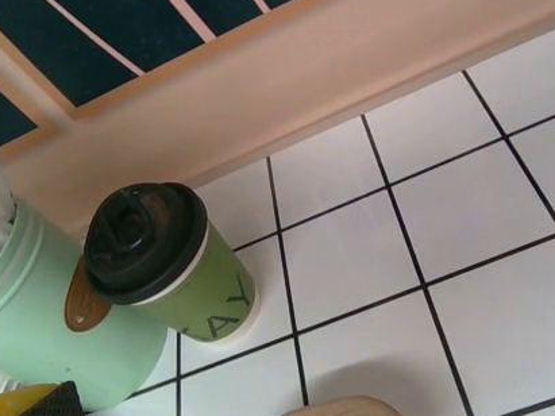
### I want to know how far point (184, 139) is from point (462, 188). Give it in inches. Use a full sentence.
As the crow flies, point (184, 139) to point (462, 188) is 11.1 inches.

### camera to the black lid at (142, 239) distance pls
Give it in inches. Use a full sentence.
The black lid at (142, 239) is at a depth of 13.3 inches.

### From the camera, how far is point (462, 188), in inches? Use a full sentence.
Along the camera's viewing axis, point (462, 188) is 15.6 inches out.

### Please determine how far apart the black lid at (142, 239) and point (265, 35) are. Give it in inches. Use a full sentence.
The straight-line distance between the black lid at (142, 239) and point (265, 35) is 9.1 inches.

